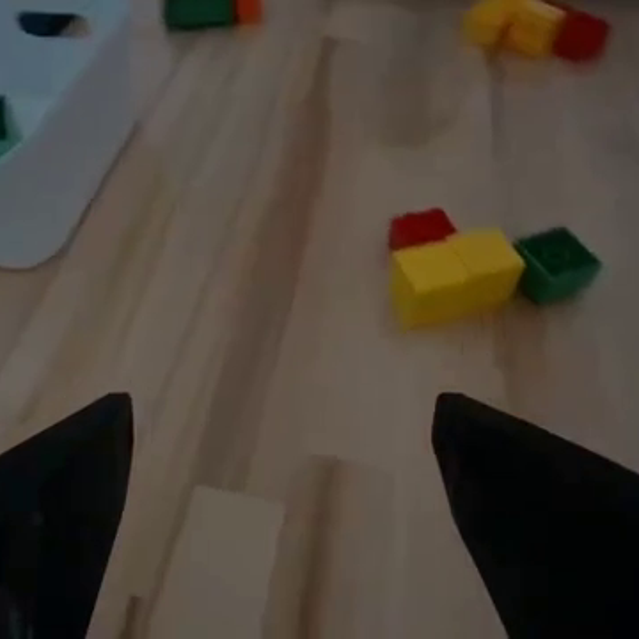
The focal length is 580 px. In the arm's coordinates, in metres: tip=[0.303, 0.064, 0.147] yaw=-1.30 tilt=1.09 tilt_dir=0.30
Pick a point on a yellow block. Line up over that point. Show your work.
Yellow block: at (481, 247)
Going straight down, the gripper lands at: (290, 635)
Gap right in the image ≈ 0.110 m
Gap up in the image ≈ 0.171 m
Image right, in the arm's axes = (cos(yaw), sin(yaw)) = (cos(-1.30), sin(-1.30)) = (0.267, -0.964)
Image up, in the arm's axes = (-sin(yaw), cos(yaw)) = (0.964, 0.267)
Move = gap right × image right + gap up × image up = 0.110 × (0.267, -0.964) + 0.171 × (0.964, 0.267) = (0.194, -0.060) m
Goal = tip + move = (0.303, 0.064) + (0.194, -0.060) = (0.497, 0.004) m
Length of the move = √(0.194² + (-0.060)²) = 0.203 m
Lined up before the move (within 0.02 m)? 0.203 ≥ 0.02, so no
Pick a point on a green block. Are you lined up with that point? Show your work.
Green block: at (561, 263)
Going straight down, the gripper lands at: (290, 635)
Gap right in the image ≈ 0.151 m
Gap up in the image ≈ 0.163 m
Image right, in the arm's axes = (cos(yaw), sin(yaw)) = (cos(-1.30), sin(-1.30)) = (0.267, -0.964)
Image up, in the arm's axes = (-sin(yaw), cos(yaw)) = (0.964, 0.267)
Move = gap right × image right + gap up × image up = 0.151 × (0.267, -0.964) + 0.163 × (0.964, 0.267) = (0.197, -0.102) m
Goal = tip + move = (0.303, 0.064) + (0.197, -0.102) = (0.500, -0.038) m
Length of the move = √(0.197² + (-0.102)²) = 0.222 m
Lined up (within 0.02 m)? 0.222 ≥ 0.02, so no
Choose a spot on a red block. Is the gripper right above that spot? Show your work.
Red block: at (423, 228)
Going straight down, the gripper lands at: (290, 635)
Gap right in the image ≈ 0.086 m
Gap up in the image ≈ 0.198 m
Image right, in the arm's axes = (cos(yaw), sin(yaw)) = (cos(-1.30), sin(-1.30)) = (0.267, -0.964)
Image up, in the arm's axes = (-sin(yaw), cos(yaw)) = (0.964, 0.267)
Move = gap right × image right + gap up × image up = 0.086 × (0.267, -0.964) + 0.198 × (0.964, 0.267) = (0.214, -0.030) m
Goal = tip + move = (0.303, 0.064) + (0.214, -0.030) = (0.517, 0.034) m
Length of the move = √(0.214² + (-0.030)²) = 0.216 m
Lined up (within 0.02 m)? 0.216 ≥ 0.02, so no
